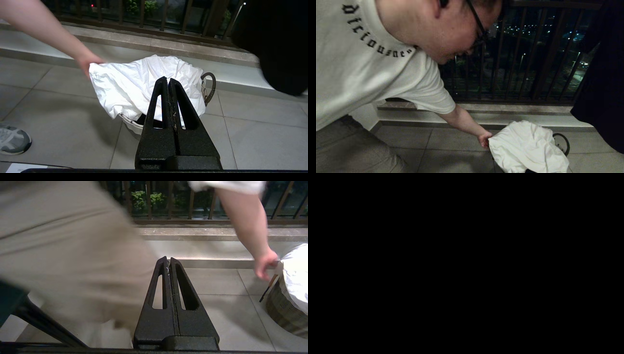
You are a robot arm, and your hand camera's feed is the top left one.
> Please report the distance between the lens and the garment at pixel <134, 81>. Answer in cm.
57.4 cm
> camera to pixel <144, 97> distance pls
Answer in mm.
538 mm
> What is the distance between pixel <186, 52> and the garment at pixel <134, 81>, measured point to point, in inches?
18.6 in
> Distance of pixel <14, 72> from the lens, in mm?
1018 mm
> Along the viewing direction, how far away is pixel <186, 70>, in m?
0.651 m
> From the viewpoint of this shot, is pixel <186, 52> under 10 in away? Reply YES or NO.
NO
